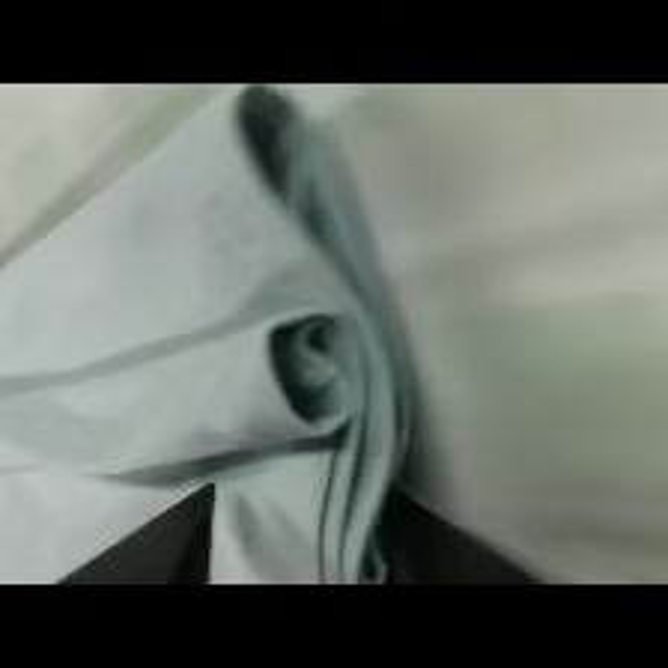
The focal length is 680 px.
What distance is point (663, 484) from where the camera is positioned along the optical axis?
5.08 inches

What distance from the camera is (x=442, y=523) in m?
0.161

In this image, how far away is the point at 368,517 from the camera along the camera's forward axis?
18.8 cm

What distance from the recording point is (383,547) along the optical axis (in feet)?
0.601

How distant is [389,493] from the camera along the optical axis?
183mm

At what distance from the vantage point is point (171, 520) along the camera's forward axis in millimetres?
164

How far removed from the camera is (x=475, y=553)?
0.145 metres
